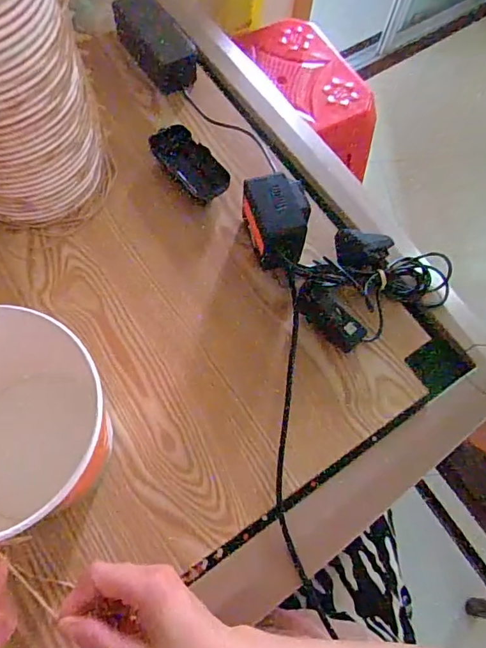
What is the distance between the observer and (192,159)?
563 mm

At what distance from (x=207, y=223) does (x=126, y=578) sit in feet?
1.226

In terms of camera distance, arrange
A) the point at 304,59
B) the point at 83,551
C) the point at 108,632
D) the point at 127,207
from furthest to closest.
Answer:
the point at 304,59 → the point at 127,207 → the point at 83,551 → the point at 108,632

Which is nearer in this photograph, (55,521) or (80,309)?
(55,521)

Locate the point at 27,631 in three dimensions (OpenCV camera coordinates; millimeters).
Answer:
(-177, 253, 390)

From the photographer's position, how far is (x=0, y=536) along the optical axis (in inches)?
11.78

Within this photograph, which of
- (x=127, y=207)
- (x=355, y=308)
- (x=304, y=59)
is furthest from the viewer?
(x=304, y=59)

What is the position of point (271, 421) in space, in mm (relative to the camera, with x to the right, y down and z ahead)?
(27, 94, 455)

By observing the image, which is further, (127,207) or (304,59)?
(304,59)

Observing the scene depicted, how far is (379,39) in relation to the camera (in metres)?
1.779

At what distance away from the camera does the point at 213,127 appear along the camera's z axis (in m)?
0.604

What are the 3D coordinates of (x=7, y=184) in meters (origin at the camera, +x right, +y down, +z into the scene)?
(-0.234, -0.139, 0.472)

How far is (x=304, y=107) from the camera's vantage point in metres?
0.889

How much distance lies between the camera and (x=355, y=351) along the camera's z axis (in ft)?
1.605

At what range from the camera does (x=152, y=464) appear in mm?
447

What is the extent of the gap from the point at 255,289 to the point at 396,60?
5.909 ft

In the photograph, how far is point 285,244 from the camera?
1.624ft

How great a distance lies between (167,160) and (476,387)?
43.6 centimetres

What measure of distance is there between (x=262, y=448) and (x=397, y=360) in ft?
0.559

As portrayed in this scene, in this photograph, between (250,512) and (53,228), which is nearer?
(250,512)

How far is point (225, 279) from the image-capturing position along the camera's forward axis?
527 mm

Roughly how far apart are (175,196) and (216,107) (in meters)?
0.146

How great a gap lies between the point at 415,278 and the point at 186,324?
257mm
